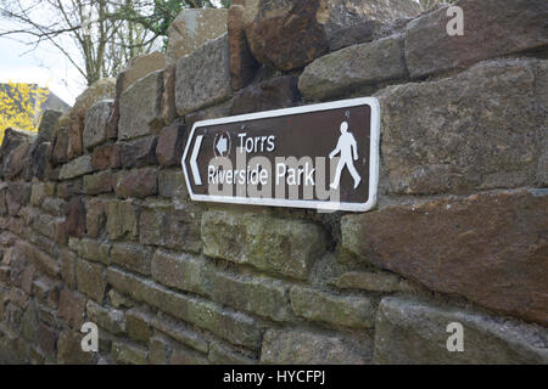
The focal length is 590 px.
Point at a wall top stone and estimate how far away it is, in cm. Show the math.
Location: (194, 30)
Edge pixels: (166, 55), (227, 10)
Size in pixels = sqrt((227 - 166)^2 + (55 - 10)^2) = 76 px
Actual size ≈ 26.2 cm
Depth = focal length * actual size / size in pixels = 590 * 26.2 / 76 = 203.4 cm
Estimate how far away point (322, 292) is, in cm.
145.4
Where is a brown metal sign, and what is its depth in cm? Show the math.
Location: (289, 158)
Edge pixels: (182, 163), (376, 151)
Size in pixels = sqrt((376 - 182)^2 + (163 - 151)^2) = 194 px
Actual size ≈ 49.9 cm
Depth = focal length * actual size / size in pixels = 590 * 49.9 / 194 = 151.8 cm
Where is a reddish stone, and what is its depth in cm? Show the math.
Location: (240, 50)
Edge pixels: (234, 5), (244, 86)
Size in pixels = sqrt((244 - 234)^2 + (86 - 5)^2) = 82 px
Actual size ≈ 23.6 cm
Depth = focal length * actual size / size in pixels = 590 * 23.6 / 82 = 169.8 cm
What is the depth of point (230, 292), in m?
1.70
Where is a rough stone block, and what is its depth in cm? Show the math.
Location: (189, 309)
Edge pixels: (107, 275), (259, 338)
Size in pixels = sqrt((259 - 107)^2 + (338 - 275)^2) = 165 px
Actual size ≈ 50.3 cm
Depth = focal length * actual size / size in pixels = 590 * 50.3 / 165 = 179.9 cm
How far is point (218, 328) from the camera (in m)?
1.72
